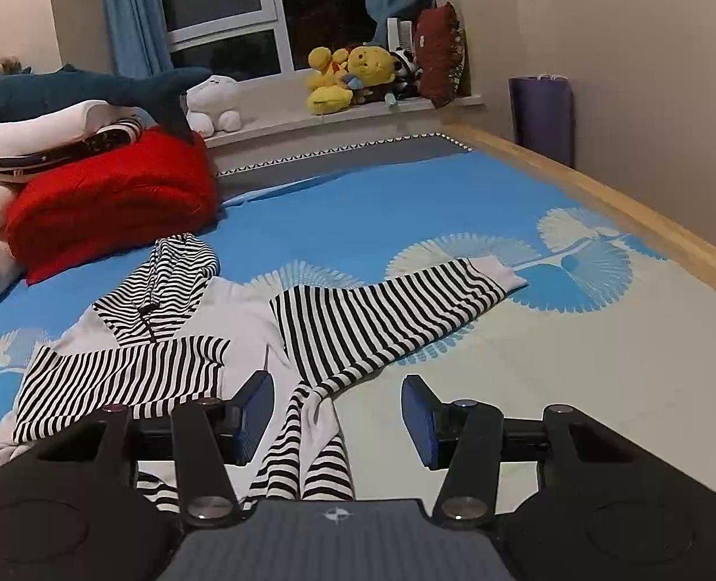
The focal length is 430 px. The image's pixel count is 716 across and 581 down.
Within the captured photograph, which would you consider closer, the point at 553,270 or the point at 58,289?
the point at 553,270

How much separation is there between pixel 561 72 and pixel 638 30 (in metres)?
0.407

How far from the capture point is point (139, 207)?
36.56 inches

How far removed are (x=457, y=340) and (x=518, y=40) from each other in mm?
1385

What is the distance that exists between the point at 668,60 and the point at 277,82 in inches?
72.29

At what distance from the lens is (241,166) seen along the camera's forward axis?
1454 mm

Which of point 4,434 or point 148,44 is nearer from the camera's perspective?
point 4,434

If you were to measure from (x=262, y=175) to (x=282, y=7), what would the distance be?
1277 mm

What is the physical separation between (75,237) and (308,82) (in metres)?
1.036

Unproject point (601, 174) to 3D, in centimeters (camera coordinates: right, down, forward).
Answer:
(81.7, -38.3, 123.5)

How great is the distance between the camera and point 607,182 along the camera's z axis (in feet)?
3.987

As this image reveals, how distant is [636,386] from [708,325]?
0.663 ft

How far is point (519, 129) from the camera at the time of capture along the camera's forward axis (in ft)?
4.377

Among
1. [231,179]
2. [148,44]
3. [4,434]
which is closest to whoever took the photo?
[4,434]

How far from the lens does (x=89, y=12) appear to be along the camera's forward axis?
1.312 meters

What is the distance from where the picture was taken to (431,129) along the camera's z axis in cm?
152.8

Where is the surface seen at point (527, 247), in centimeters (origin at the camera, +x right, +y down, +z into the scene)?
(30.9, -7.8, 74.0)

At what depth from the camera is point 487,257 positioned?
0.718 meters

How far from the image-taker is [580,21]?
41.42 inches

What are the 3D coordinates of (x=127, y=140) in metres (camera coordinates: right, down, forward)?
(-0.605, -0.397, 0.969)

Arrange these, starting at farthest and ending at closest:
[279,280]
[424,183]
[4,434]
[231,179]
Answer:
[231,179], [424,183], [279,280], [4,434]

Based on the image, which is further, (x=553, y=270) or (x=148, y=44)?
(x=148, y=44)

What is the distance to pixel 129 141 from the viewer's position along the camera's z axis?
3.196ft
